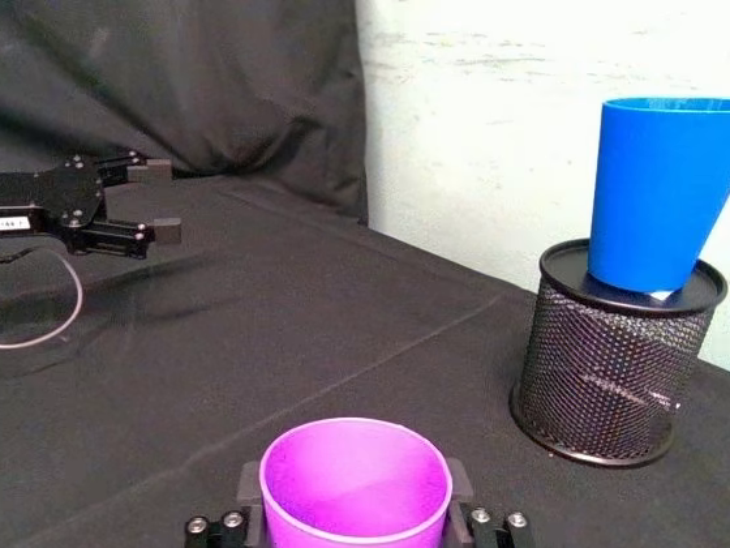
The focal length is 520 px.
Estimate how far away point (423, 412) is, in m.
0.319
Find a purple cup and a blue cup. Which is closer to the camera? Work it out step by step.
Purple cup: at (357, 488), depth ≈ 17.0 cm
Blue cup: at (664, 168), depth ≈ 21.2 cm
Comparison: 17.0 < 21.2
Closer to the camera: purple cup
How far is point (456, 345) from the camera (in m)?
0.383
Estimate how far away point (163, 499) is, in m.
0.266
